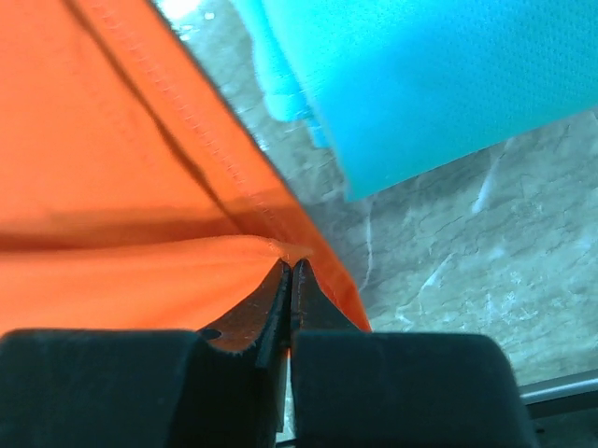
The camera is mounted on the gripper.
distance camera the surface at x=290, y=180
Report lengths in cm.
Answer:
14.8 centimeters
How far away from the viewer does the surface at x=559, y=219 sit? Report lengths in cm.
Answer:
15.2 centimeters
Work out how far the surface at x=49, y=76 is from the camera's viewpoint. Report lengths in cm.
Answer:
12.7 centimeters
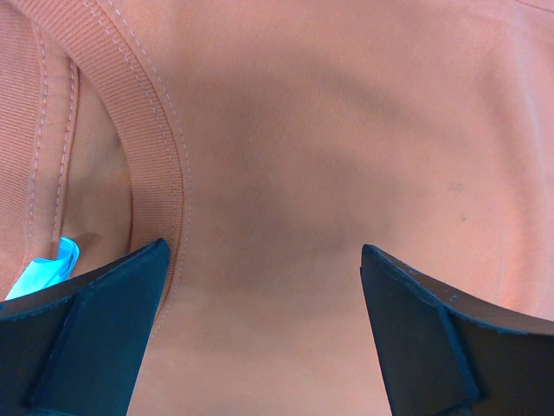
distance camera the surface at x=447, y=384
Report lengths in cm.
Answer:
7.3 centimeters
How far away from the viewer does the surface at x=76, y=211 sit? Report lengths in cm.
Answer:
13.6 centimeters
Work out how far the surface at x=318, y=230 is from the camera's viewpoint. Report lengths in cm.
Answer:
17.2 centimeters
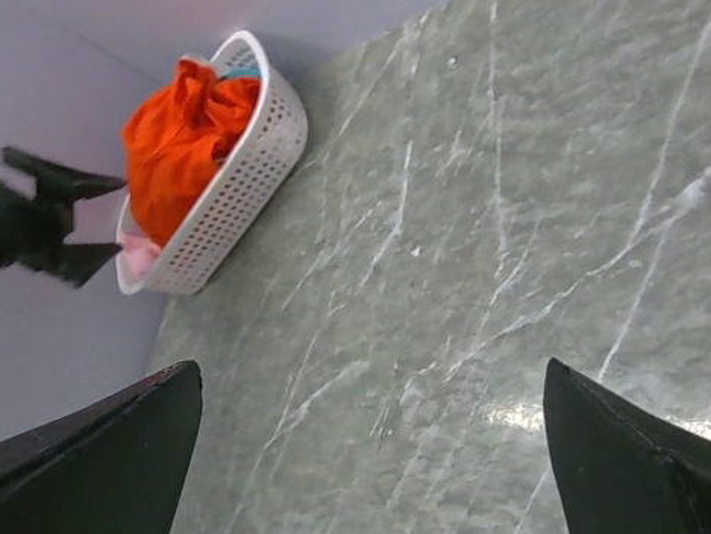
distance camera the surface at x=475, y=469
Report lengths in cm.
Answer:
40.8 centimeters
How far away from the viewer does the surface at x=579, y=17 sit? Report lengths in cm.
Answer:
48.6 centimeters
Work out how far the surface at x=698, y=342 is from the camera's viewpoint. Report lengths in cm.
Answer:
32.9 centimeters
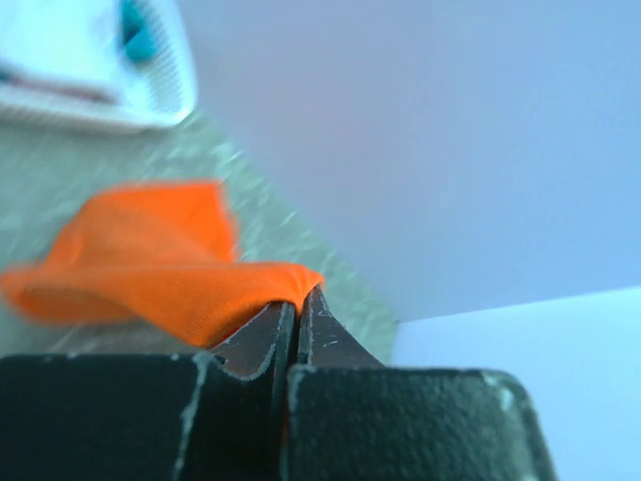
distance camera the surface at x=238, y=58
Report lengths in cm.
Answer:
63.3 centimeters
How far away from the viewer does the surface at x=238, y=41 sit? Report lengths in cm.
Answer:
61.2 centimeters
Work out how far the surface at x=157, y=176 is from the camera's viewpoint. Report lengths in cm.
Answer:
61.5 centimeters
